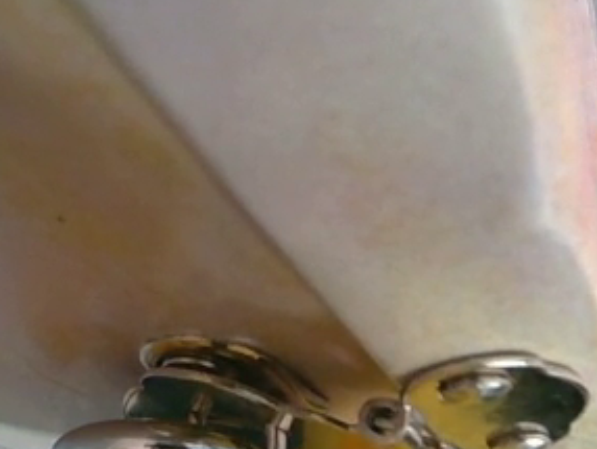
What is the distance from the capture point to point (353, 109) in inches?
1.75

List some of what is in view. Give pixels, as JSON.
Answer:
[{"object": "tin box", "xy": [34, 88]}]

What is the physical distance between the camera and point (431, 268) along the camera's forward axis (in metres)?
0.06

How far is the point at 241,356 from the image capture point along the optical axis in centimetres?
7.3

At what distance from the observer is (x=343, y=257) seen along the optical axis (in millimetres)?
56

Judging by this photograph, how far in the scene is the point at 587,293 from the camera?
2.28 inches

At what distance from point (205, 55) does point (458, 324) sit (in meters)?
0.03

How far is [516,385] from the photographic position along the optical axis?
0.07 meters

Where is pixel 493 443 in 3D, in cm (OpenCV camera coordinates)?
(1.6, 1.9, 7.3)

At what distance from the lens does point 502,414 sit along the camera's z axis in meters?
0.07

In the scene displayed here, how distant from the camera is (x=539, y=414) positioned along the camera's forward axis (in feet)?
0.23

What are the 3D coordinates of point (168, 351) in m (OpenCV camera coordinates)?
(-0.012, 0.012, 0.075)

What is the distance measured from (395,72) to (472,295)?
2.2 centimetres
